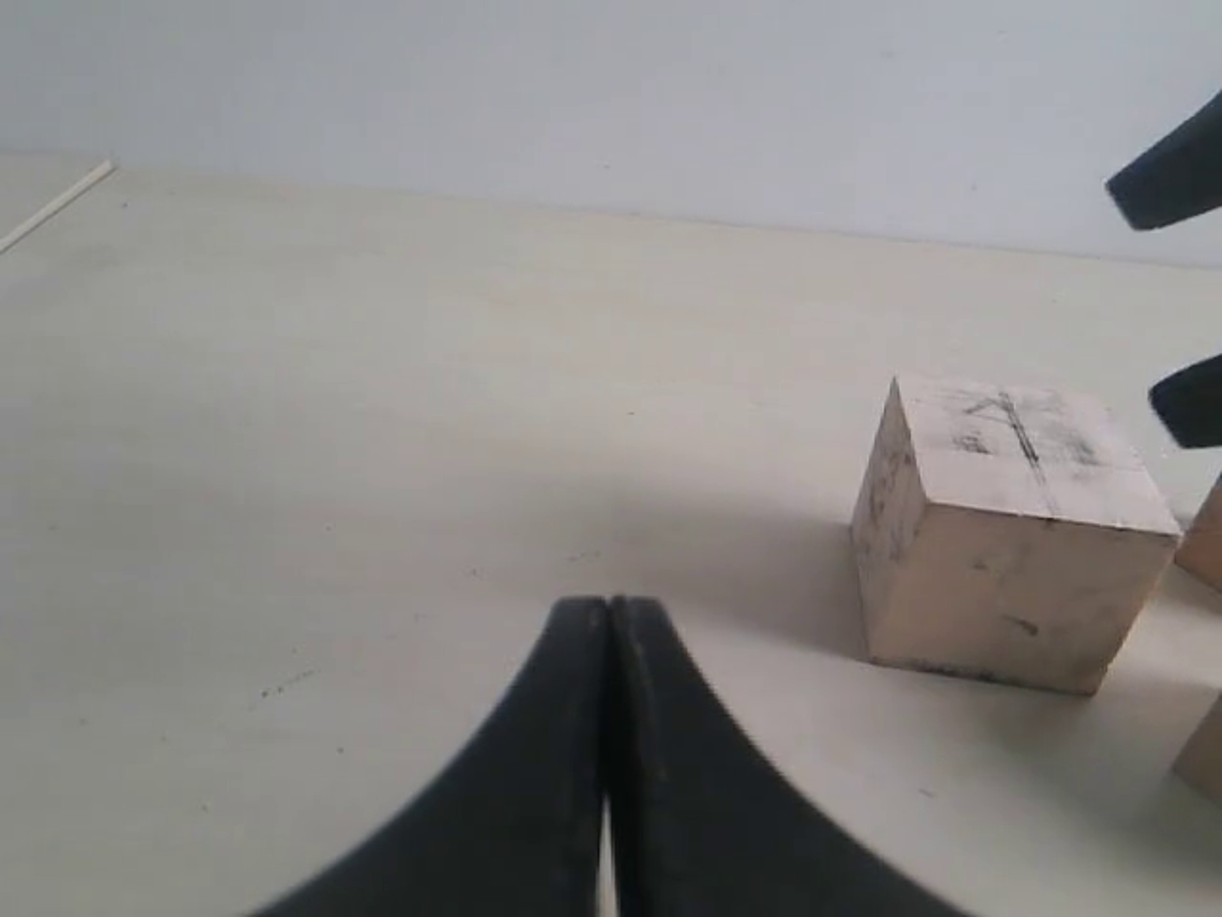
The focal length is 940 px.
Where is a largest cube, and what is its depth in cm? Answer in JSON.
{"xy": [1003, 537], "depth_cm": 29.9}
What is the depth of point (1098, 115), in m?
0.61
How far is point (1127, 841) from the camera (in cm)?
28.4
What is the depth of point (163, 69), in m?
0.65
